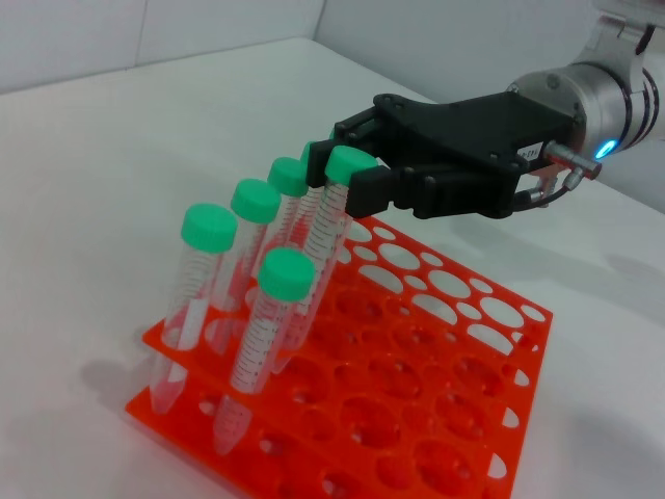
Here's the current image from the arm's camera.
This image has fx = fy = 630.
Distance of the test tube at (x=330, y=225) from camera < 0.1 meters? no
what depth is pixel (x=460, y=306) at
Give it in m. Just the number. 0.408
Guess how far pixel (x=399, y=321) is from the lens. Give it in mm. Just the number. 354
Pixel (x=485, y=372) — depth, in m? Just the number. 0.359
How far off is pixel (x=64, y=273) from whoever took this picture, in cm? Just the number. 36.9
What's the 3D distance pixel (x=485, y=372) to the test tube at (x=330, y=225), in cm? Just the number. 13.8
